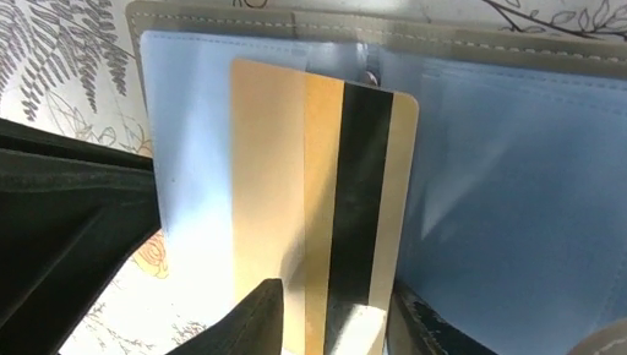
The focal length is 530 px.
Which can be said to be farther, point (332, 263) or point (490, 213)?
point (332, 263)

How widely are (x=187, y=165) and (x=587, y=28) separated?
0.349 feet

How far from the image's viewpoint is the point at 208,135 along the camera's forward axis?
0.148 meters

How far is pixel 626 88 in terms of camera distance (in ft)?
0.321

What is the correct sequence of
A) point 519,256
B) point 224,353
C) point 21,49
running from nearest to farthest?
point 224,353 → point 519,256 → point 21,49

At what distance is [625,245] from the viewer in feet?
0.342

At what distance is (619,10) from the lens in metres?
0.102

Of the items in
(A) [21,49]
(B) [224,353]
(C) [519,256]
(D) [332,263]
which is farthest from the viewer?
(A) [21,49]

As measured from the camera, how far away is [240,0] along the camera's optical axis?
150 millimetres

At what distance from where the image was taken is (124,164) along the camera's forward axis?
169 millimetres

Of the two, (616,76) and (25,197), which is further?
(25,197)

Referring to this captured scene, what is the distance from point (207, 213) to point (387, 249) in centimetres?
5.7

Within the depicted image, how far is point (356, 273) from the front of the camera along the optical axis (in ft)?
0.452

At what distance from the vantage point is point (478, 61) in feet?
0.379

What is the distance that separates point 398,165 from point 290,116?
3.0 centimetres

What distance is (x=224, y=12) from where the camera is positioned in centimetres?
15.2

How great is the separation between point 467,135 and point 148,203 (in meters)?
0.100

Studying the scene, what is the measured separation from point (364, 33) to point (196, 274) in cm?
9.0

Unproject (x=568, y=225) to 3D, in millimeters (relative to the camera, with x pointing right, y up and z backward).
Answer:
(54, -10, -109)

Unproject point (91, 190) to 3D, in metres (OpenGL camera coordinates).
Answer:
(-0.058, -0.004, -0.142)

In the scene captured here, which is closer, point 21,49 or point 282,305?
point 282,305

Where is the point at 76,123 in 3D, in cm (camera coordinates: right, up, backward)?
(-9.1, 2.0, -21.0)

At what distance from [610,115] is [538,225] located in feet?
0.087
